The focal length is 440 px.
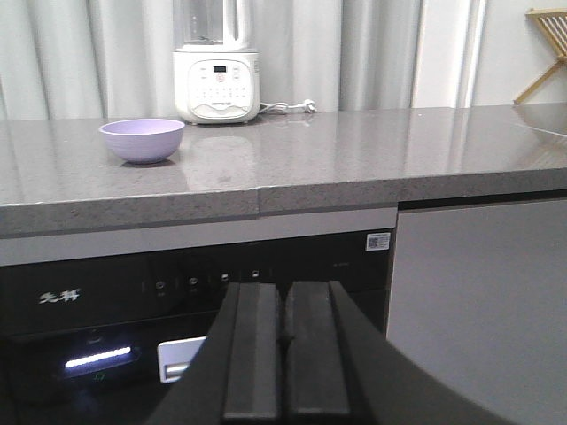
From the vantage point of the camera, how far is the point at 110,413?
2.322ft

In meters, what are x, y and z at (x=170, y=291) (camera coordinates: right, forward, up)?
(-0.169, 0.663, -0.142)

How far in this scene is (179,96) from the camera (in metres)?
1.04

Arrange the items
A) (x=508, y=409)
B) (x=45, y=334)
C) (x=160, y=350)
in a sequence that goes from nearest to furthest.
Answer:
(x=45, y=334) → (x=160, y=350) → (x=508, y=409)

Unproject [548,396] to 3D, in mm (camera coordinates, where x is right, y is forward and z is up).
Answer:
(562, 932, -420)

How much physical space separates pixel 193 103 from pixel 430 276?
0.63 meters

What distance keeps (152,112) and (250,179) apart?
2.116 ft

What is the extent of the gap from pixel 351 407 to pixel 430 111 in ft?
4.29

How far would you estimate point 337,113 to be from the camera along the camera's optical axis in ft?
4.02

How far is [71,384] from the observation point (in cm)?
67.5

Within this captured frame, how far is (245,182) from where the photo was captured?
64.7 cm

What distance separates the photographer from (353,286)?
729 mm

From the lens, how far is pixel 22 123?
1.08 meters

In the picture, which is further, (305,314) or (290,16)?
(290,16)

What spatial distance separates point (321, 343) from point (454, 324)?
0.81m

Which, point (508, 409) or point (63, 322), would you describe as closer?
point (63, 322)

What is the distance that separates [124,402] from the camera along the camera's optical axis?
70.8cm

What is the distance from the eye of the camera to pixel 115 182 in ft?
2.12

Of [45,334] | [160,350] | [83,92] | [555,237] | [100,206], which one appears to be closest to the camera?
[100,206]

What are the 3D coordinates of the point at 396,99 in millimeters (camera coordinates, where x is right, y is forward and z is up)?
(341, 1322, 296)

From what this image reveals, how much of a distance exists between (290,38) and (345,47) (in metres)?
0.17

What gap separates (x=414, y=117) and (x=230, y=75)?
506 millimetres

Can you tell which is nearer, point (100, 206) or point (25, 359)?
point (100, 206)
